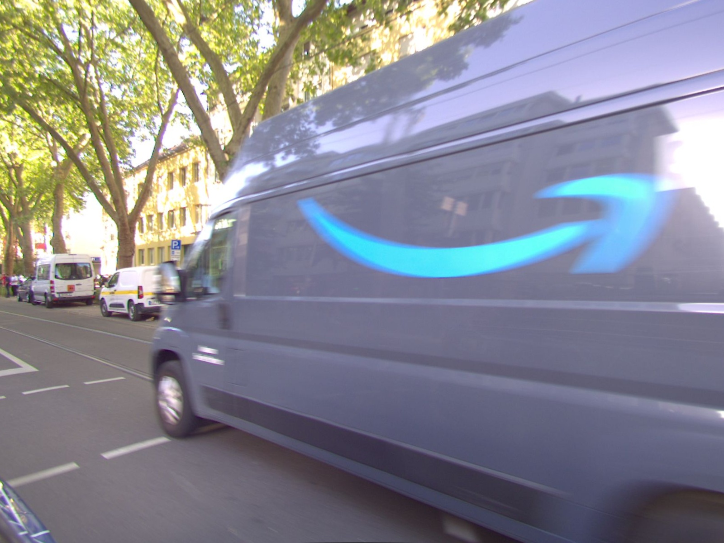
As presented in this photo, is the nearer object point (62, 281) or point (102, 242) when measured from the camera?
point (62, 281)

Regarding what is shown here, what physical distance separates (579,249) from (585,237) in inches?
1.8

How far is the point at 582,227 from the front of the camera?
5.25 ft

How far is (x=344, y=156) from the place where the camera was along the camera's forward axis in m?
2.65

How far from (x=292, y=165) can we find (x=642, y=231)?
6.99 feet

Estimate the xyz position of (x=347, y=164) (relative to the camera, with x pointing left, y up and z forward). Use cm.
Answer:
(8, 59, 257)

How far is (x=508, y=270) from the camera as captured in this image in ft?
6.03

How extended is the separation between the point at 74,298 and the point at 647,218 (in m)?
25.5

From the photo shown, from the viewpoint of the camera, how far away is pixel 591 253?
1587 mm

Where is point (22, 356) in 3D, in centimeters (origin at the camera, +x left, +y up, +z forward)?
(642, -157, 854)

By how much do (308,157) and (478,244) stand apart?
53.6 inches

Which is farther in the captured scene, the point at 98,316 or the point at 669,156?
the point at 98,316

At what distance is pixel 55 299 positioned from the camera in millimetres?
21546

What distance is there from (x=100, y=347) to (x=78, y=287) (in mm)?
14903

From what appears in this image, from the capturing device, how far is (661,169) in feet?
4.75

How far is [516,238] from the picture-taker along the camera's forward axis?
180 cm

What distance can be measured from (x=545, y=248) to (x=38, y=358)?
959cm

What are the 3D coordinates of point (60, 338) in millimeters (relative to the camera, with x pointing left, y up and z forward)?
(7505, -1622, 11257)

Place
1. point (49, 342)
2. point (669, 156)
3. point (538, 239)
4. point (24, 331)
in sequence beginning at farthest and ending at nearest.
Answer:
point (24, 331) > point (49, 342) > point (538, 239) > point (669, 156)

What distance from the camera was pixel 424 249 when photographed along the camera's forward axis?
84.3 inches

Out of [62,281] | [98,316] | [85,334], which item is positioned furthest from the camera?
[62,281]

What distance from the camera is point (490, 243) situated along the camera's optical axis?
1.90 meters

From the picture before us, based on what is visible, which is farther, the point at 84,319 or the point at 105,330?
the point at 84,319
